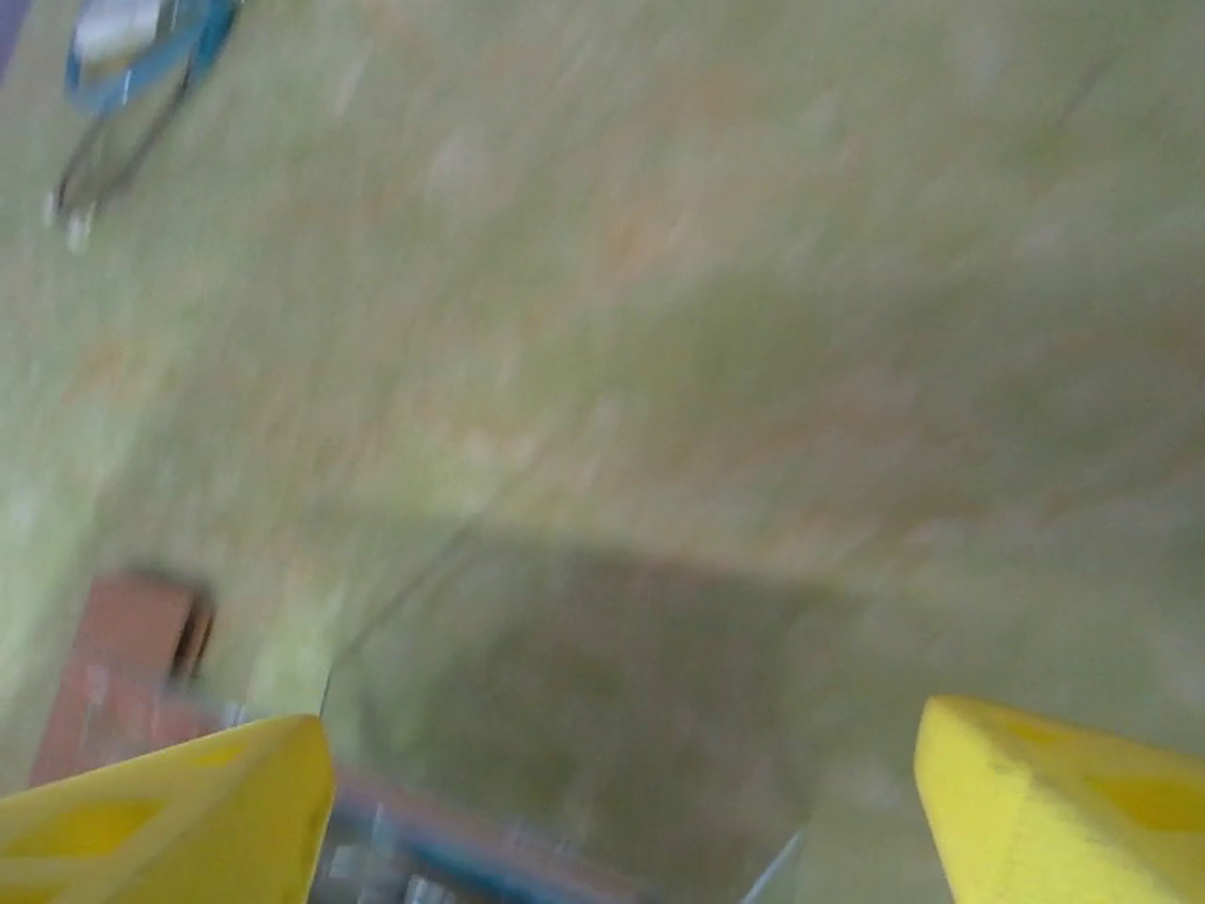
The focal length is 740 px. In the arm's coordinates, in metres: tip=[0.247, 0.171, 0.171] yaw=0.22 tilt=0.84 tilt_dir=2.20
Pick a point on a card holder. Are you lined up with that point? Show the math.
Card holder: pixel (123, 678)
Spot straight below the gripper: (825, 710)
Error right in the picture ~ -0.326 m
Error up in the picture ~ 0.018 m
Picture right, in the arm's axes = (cos(yaw), sin(yaw)) = (cos(0.22), sin(0.22)) = (0.976, 0.218)
Picture up, in the arm's axes = (-sin(yaw), cos(yaw)) = (-0.218, 0.976)
Move = error right * picture right + error up * picture up = -0.326 * (0.976, 0.218) + 0.018 * (-0.218, 0.976) = (-0.322, -0.054) m
Target = tip + move = (0.247, 0.171) + (-0.322, -0.054) = (-0.075, 0.117) m
Distance to move = sqrt((-0.322)**2 + (-0.054)**2) = 0.326 m
Lined up (within 0.02 m)? 0.326 >= 0.02, so no
